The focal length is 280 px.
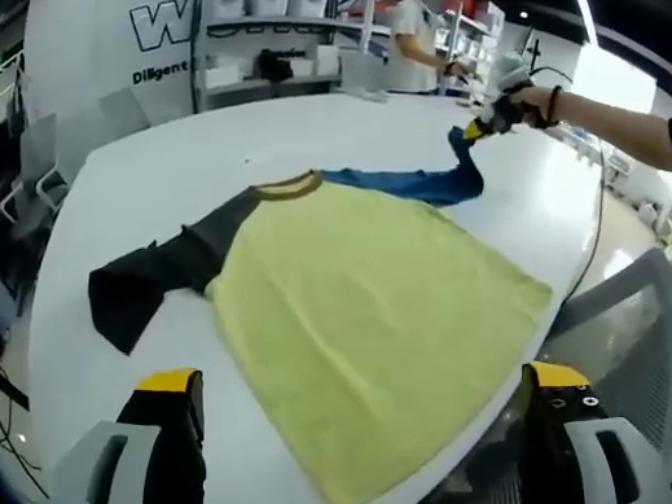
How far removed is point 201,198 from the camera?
423mm

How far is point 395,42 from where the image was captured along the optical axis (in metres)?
1.207

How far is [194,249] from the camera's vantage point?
327 mm

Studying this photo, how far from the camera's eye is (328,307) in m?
0.281

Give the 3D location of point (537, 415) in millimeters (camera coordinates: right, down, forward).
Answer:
(63, 54, 59)

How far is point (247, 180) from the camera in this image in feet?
1.546

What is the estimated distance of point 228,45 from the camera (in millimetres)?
1893

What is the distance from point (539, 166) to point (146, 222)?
108.5 cm

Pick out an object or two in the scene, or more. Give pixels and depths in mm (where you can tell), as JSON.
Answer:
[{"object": "person", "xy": [427, 27], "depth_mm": 1150}, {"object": "grey chair", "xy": [648, 325]}, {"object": "white table", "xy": [201, 157], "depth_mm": 553}, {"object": "blue sleeve", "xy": [414, 180], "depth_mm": 496}]

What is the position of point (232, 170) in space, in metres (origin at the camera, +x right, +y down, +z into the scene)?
(-0.208, -0.159, 0.503)

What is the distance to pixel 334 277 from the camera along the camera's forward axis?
1.019 ft

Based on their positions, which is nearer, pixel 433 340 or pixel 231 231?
pixel 433 340

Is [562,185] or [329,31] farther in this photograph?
[329,31]

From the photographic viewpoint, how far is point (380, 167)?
540 mm

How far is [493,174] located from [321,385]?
636 mm

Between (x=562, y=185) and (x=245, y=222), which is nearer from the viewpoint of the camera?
(x=245, y=222)

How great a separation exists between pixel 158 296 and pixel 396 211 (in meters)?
0.356

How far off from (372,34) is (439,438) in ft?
11.632
